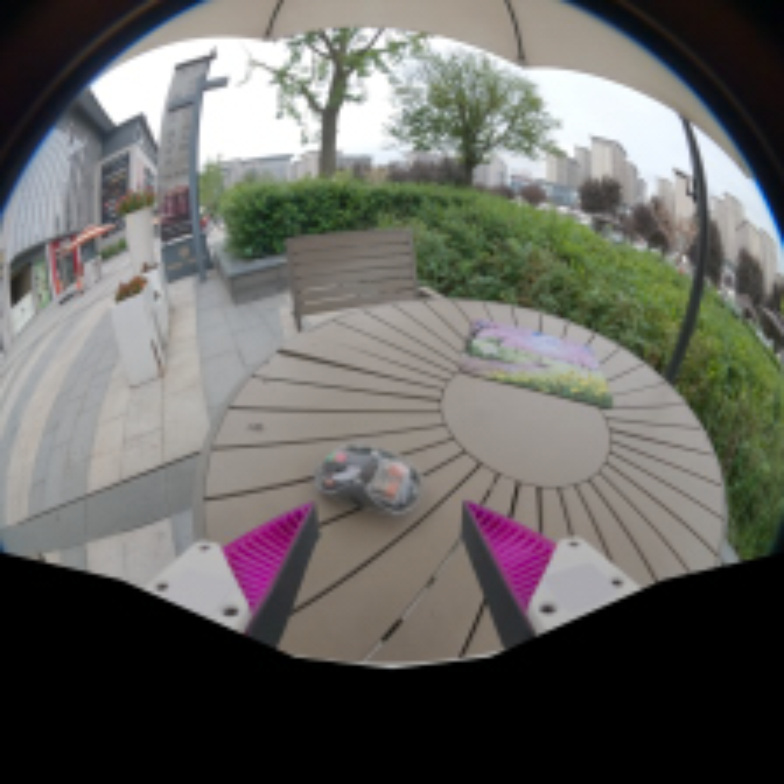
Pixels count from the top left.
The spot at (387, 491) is 23 mm above the table.
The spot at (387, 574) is 0 mm above the table.
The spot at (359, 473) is 27 mm above the table.
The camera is 249 mm above the table.
